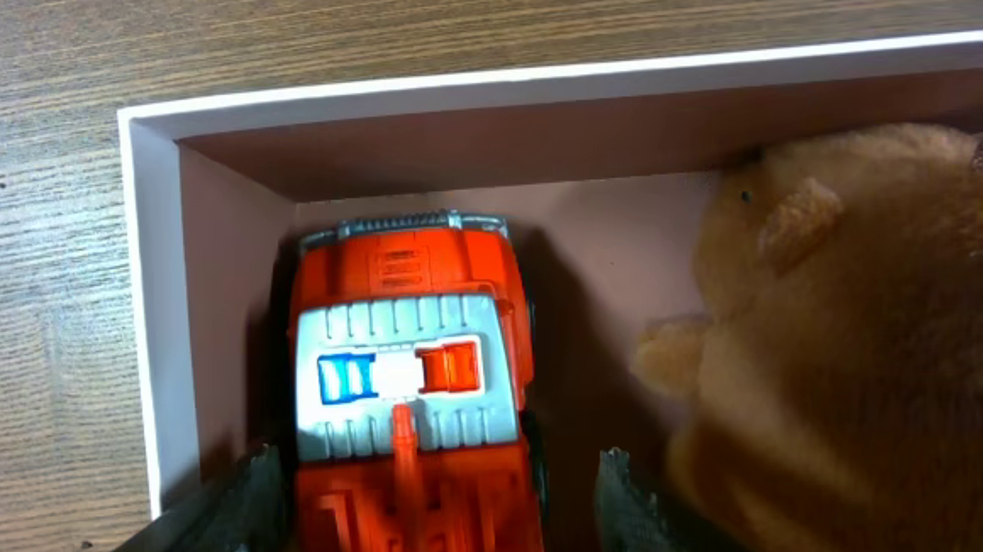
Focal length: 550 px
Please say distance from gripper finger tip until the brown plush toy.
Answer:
7.9 cm.
